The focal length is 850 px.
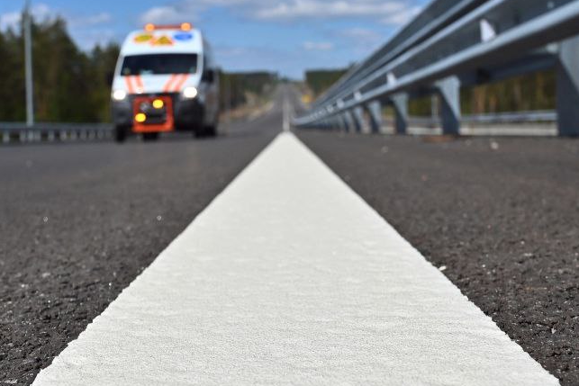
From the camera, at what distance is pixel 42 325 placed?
238 cm

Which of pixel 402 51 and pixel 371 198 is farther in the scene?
pixel 402 51

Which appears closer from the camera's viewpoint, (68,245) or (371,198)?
(68,245)

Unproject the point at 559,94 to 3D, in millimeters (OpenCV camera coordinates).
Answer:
(3200, -1165, 10089)

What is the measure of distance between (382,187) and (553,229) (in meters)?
2.67

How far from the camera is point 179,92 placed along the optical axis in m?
23.0

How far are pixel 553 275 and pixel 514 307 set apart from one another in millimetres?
477

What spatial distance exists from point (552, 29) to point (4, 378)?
710 cm

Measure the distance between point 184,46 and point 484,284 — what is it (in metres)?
22.5

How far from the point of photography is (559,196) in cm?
510

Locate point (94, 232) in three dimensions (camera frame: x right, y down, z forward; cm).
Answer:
(-99, 20, 433)

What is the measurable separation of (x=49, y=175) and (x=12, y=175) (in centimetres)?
57

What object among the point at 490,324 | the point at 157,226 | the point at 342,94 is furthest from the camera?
the point at 342,94

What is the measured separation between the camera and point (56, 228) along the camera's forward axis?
4497 millimetres

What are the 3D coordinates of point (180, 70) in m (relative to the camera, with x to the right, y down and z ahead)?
(-3.04, -3.42, 23.69)

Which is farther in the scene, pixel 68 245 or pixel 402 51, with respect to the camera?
pixel 402 51

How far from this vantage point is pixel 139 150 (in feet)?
53.0

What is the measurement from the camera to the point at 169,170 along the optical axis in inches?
373

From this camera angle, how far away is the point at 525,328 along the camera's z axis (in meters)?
2.16

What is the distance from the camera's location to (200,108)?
2350 cm

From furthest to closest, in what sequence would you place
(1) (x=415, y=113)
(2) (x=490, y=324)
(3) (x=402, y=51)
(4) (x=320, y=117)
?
(1) (x=415, y=113), (4) (x=320, y=117), (3) (x=402, y=51), (2) (x=490, y=324)

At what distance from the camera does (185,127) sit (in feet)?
76.9

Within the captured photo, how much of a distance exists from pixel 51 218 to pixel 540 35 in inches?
214
